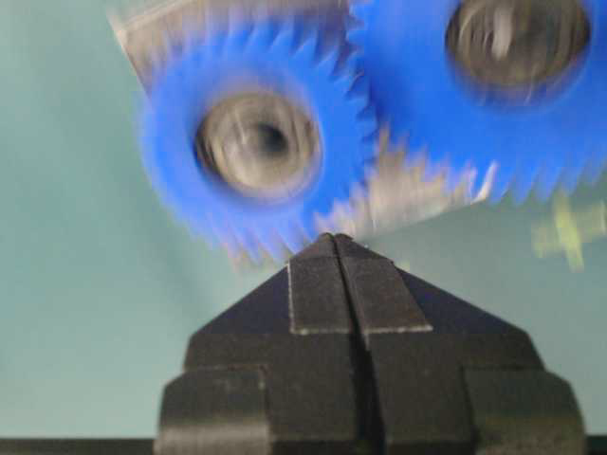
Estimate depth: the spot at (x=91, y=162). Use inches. That's 9.4 inches.
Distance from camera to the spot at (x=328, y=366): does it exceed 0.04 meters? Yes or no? Yes
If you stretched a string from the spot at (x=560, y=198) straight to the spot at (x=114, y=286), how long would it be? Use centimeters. Around 18.1 centimeters.
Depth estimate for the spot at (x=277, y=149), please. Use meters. Approximately 0.145 meters.
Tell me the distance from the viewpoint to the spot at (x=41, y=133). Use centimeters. The spot at (x=41, y=133) sits about 23.7 centimeters away.
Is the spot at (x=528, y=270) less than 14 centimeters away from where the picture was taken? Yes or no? No
